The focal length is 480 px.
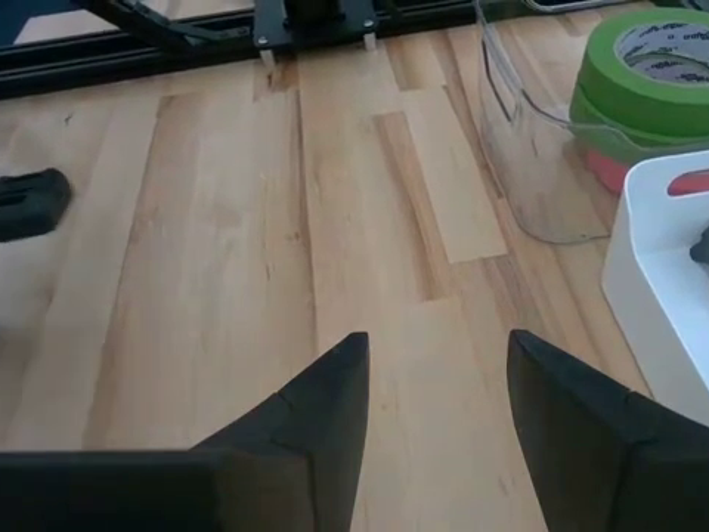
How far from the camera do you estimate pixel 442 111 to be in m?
0.420

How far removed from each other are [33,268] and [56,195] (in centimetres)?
12.5

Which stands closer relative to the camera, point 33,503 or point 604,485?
point 33,503

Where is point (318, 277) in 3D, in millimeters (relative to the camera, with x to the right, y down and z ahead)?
(-24, 8, 330)

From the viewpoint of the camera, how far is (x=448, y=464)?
245mm

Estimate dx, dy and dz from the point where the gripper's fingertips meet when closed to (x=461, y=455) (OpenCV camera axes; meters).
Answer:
(0.036, 0.080, 0.139)

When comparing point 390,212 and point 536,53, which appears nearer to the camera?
point 390,212

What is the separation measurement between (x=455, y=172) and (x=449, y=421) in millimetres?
197

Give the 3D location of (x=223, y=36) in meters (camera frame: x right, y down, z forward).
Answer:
(-0.133, -0.235, 0.504)

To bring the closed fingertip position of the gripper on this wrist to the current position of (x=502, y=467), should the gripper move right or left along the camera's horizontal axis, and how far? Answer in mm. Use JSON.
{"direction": "right", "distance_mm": 57}

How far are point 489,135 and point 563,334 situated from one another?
190 mm

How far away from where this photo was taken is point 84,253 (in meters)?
0.375

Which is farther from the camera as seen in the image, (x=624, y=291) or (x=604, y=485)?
(x=624, y=291)

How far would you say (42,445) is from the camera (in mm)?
287

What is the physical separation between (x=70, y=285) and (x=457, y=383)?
10.96 inches

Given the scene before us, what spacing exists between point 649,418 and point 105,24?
2.245ft

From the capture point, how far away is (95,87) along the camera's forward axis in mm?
517

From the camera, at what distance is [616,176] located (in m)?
0.323

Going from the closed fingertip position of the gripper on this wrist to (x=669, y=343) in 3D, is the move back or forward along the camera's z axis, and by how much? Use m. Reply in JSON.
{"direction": "forward", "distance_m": 0.108}

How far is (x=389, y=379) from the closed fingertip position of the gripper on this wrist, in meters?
0.177

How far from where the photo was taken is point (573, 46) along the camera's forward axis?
1.507ft

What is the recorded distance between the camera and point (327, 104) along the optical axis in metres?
0.448

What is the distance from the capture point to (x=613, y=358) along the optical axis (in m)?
0.263

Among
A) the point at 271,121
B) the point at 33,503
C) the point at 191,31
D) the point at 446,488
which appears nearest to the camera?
the point at 33,503

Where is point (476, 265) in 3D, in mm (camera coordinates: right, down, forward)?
(82, 0, 317)

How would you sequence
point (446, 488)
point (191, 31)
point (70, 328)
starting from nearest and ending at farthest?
point (446, 488) < point (70, 328) < point (191, 31)

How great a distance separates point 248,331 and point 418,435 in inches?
4.96
